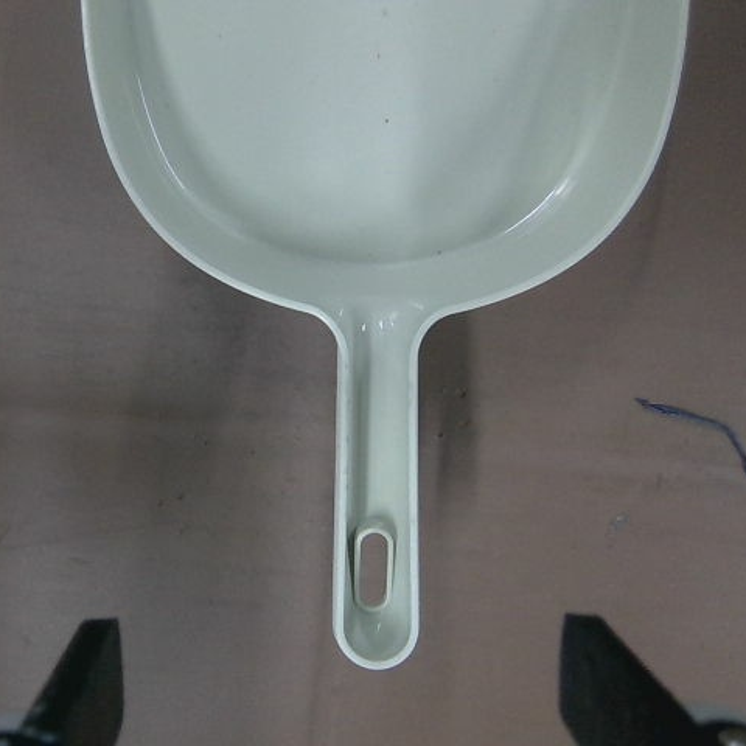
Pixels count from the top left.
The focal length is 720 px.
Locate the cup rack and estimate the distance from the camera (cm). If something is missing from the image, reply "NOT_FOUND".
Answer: NOT_FOUND
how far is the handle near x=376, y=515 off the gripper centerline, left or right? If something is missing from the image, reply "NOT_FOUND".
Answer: Something like 2.1 centimetres right.
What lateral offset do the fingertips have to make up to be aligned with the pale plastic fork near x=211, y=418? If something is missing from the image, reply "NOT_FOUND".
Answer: NOT_FOUND
